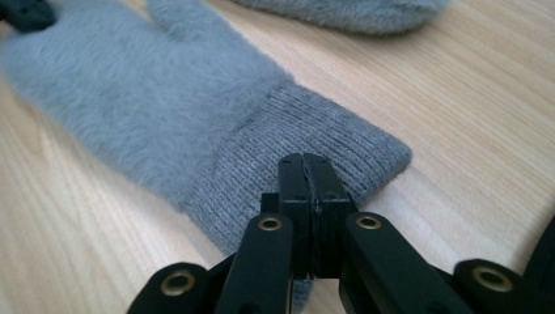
which is nearer, the point at (382,247) or the point at (89,37) It looks like the point at (382,247) is nearer.
From this vantage point, how far off is the point at (513,173)? [cm] It's about 13.7cm away.
Can you measure the point at (382,247) to the point at (56,104)? [cm] They're about 16.7cm apart.
Report the depth value at the point at (486,130). [cm] The camera is 14.7cm from the point at (486,130).
Which object has the greater depth, the point at (56,104) or the point at (262,245)? The point at (56,104) is deeper.
I'd like to know the distance between the point at (513,173) and the point at (54,266). [cm] The distance is about 22.2cm.
